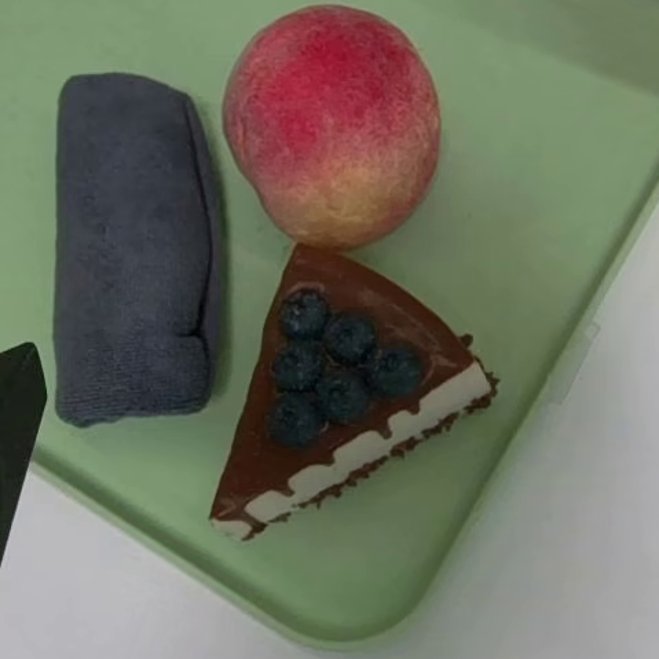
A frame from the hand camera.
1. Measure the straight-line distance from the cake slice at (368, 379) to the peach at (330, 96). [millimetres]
83 mm.
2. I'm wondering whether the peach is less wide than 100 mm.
Yes.
